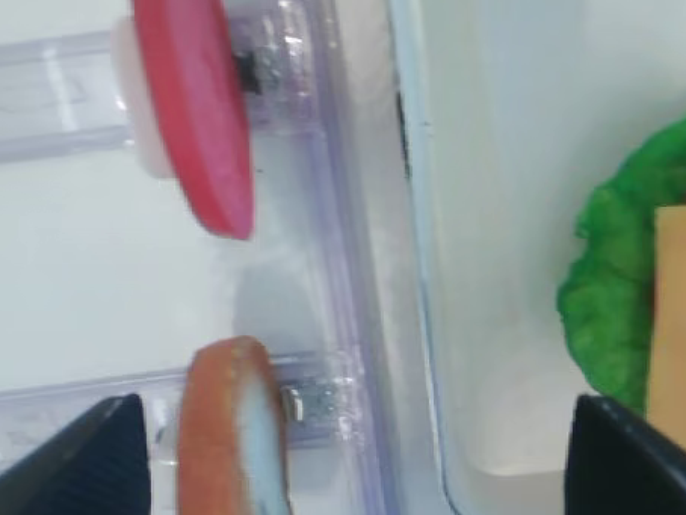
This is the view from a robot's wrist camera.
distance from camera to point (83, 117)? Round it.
~9 inches.
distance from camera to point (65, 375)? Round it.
~10 inches.
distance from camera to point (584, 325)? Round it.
~9 inches.
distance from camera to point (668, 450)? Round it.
~4 inches.
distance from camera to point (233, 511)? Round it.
~7 inches.
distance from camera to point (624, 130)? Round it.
~9 inches.
